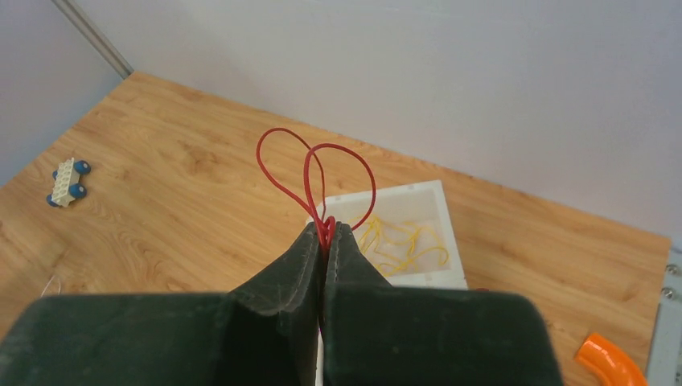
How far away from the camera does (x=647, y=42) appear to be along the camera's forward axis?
25.5cm

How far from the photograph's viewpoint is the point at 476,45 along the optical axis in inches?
13.01

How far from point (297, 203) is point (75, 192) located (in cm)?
45.1

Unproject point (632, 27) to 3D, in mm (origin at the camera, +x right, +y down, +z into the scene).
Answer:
(219, -121, 253)

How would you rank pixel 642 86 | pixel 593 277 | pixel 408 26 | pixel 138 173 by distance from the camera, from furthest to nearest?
pixel 138 173
pixel 593 277
pixel 408 26
pixel 642 86

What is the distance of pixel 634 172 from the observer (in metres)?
0.345

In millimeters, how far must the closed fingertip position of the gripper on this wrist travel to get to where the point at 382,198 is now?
272

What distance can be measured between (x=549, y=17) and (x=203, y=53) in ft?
1.836

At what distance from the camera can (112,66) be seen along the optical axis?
0.877 metres

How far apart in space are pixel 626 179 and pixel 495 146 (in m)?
0.134

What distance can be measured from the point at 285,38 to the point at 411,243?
32.5 cm

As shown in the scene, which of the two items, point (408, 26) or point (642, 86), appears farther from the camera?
point (408, 26)

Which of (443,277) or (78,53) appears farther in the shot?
(78,53)

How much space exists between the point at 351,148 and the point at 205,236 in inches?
10.75

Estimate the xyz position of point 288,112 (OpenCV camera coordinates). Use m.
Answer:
(-0.090, -0.143, 0.634)

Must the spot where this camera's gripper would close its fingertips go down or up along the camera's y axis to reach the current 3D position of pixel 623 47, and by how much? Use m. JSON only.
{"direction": "up", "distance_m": 0.130}

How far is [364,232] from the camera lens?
1.525 feet

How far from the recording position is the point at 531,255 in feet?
1.348

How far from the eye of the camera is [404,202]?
424mm

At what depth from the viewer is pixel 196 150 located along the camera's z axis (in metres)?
0.660

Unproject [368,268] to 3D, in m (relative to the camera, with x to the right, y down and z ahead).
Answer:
(0.008, 0.021, 0.094)

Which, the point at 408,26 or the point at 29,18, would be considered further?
the point at 29,18

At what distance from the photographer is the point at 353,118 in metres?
0.536

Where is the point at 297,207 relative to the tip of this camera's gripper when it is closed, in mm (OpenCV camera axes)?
(-56, 8, 382)

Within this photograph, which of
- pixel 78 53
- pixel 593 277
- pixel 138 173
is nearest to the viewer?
pixel 593 277

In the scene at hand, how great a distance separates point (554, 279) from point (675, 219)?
0.441 ft

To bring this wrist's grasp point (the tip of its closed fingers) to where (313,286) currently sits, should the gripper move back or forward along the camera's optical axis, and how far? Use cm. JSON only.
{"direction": "back", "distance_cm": 6.1}
